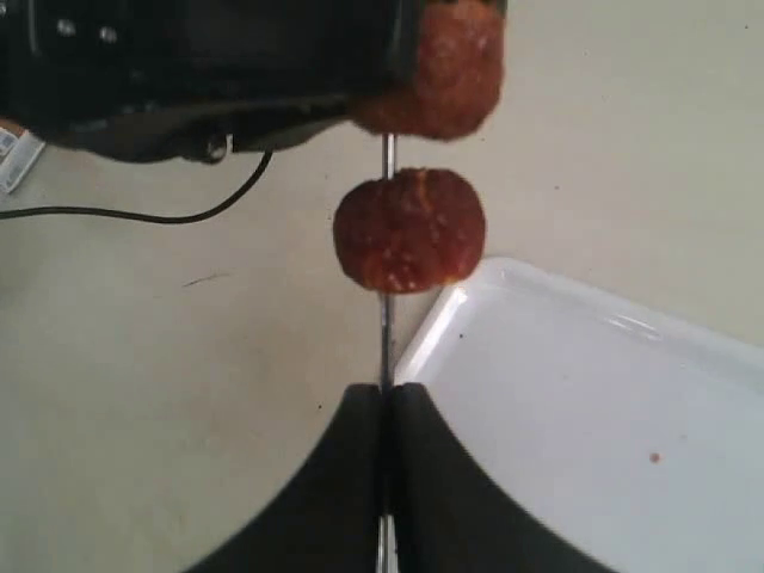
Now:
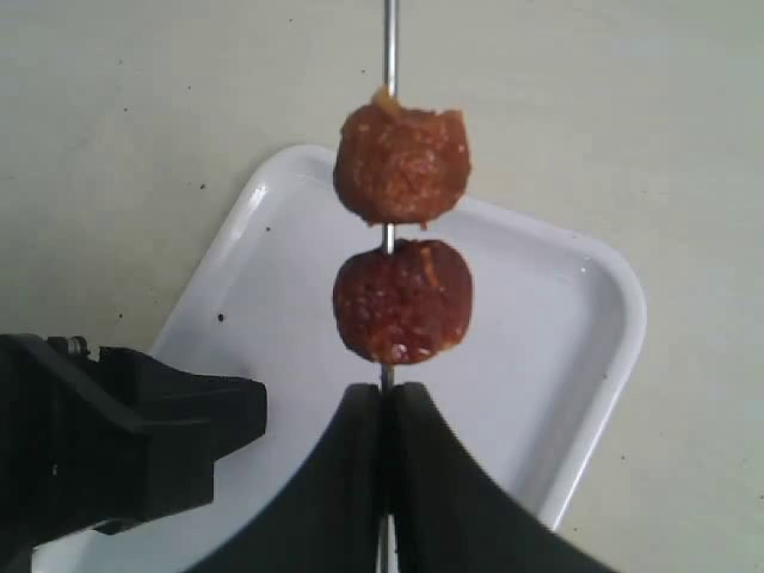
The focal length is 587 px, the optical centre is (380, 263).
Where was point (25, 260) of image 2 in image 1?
[237, 346]
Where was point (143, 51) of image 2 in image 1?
[347, 167]
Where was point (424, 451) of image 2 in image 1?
on the gripper
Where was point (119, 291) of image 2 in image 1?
[319, 382]
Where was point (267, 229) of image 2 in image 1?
[461, 336]
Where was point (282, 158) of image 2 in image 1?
[478, 269]
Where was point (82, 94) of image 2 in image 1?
[292, 202]
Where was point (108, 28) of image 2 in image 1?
[316, 146]
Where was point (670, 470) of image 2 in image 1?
out of view
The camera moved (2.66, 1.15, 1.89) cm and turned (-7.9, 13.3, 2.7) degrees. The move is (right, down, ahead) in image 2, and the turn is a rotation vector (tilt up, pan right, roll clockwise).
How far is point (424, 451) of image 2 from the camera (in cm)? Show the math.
Same point in image 1: it moves with the camera, so can't triangulate
Depth by eye: about 8.9 cm
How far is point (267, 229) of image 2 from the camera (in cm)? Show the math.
Same point in image 1: (461, 336)
Lens distortion: small
Corrected for the turn = (461, 336) rotated by (7.9, -13.3, -2.7) degrees = (325, 254)
Parallax in x = 325 - 267 = 58 px
Pixels from centre = 325 - 380 = -55 px
Depth = (focal length * move right - pixels from centre * move ahead) / parallax = (587 * 2.66 - (-55) * 1.89) / 58 = (1561.42 - (-103.95)) / 58 = 1665.37 / 58 = 28.7 cm
